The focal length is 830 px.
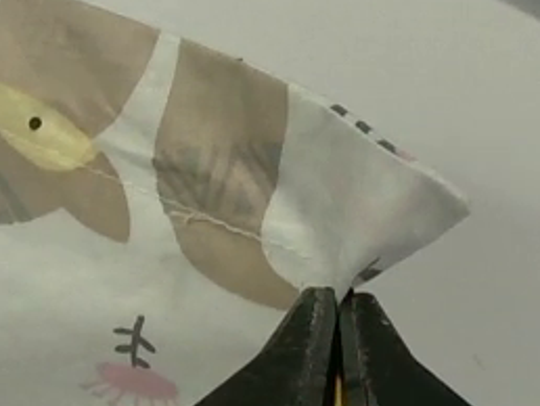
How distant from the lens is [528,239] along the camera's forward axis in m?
0.520

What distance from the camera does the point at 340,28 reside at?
554mm

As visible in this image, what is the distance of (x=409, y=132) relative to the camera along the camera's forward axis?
535mm

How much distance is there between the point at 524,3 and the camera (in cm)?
57.7

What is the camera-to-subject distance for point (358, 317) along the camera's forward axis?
124mm

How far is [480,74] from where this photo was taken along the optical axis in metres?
0.555

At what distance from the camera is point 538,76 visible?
560mm
